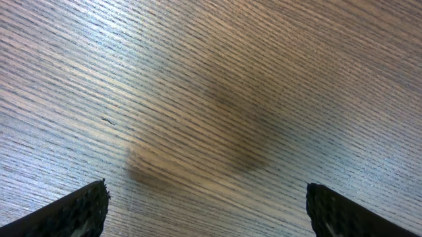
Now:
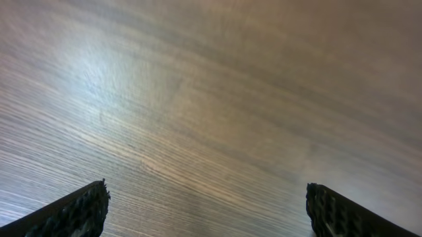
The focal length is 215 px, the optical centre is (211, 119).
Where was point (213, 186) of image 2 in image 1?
[262, 196]
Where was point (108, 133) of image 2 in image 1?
[58, 93]
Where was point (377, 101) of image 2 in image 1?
out of view
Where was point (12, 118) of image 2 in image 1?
out of view
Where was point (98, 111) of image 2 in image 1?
[31, 45]
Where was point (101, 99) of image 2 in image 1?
[33, 16]
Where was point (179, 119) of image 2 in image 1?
[200, 66]
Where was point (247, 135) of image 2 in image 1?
[337, 103]
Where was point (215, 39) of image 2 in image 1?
out of view
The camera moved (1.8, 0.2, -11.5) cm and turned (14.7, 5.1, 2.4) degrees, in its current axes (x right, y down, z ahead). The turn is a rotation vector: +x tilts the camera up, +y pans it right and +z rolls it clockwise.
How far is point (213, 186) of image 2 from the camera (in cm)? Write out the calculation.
Same point in image 1: (262, 196)
Lens distortion: small
Without the rotation = (262, 196) rotated by (-14.7, -5.1, -2.4) degrees = (252, 262)
Parallax in y = 262 - 186 = 76 px
Pixels from centre = 262 - 119 = 143 px
Depth = (focal length * move down - pixels from centre * move ahead) / parallax = (215 * 0.2 - 143 * (-11.5)) / 76 = (43 - (-1644.5)) / 76 = 1687.5 / 76 = 22.2 cm
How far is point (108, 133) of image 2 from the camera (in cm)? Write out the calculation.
Same point in image 1: (58, 93)
Lens distortion: small
Without the rotation = (58, 93) rotated by (-14.7, -5.1, -2.4) degrees = (26, 156)
Parallax in x = 26 - 108 = -82 px
Pixels from centre = 26 - 211 = -185 px
Depth = (focal length * move right - pixels from centre * move ahead) / parallax = (215 * 1.8 - (-185) * (-11.5)) / (-82) = (387 - 2127.5) / (-82) = -1740.5 / (-82) = 21.2 cm
